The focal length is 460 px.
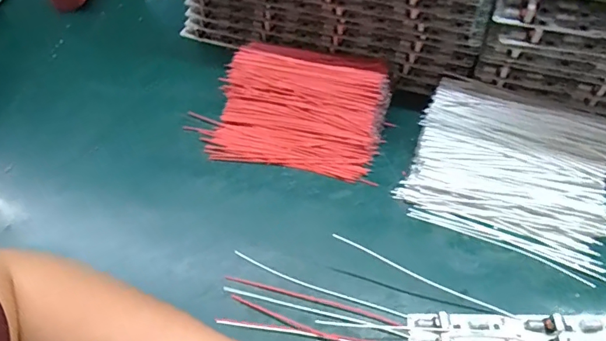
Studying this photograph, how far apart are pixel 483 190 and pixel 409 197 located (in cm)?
5.9

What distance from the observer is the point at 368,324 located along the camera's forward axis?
1.112ft

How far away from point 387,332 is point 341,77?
0.227 metres

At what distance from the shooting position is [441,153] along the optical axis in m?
0.393

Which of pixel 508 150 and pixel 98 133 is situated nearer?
pixel 508 150

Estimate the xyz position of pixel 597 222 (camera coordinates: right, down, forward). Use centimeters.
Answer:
(22.5, 3.9, 35.4)

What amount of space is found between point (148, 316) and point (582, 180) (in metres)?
0.342

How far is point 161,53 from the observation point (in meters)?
0.521

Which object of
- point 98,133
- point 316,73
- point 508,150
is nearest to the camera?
point 508,150

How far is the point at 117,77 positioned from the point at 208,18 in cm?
12.0

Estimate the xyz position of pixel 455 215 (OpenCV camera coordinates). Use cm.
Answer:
(12.5, 3.7, 37.9)

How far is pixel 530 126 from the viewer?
0.385 m

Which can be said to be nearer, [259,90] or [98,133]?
[259,90]

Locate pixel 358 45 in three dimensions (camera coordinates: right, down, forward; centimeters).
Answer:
(5.4, -12.4, 45.8)

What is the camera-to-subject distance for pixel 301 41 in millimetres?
485

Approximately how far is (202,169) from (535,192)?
0.282m

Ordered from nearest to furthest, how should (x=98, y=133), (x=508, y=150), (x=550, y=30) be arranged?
(x=550, y=30), (x=508, y=150), (x=98, y=133)

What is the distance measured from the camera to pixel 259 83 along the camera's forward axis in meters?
0.444

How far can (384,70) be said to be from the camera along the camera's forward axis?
431 mm

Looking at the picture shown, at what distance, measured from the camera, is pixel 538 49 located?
1.165 ft

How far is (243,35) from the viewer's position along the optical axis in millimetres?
504

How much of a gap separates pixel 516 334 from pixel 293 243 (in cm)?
17.6

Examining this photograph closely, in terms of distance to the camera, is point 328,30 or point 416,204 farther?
point 328,30
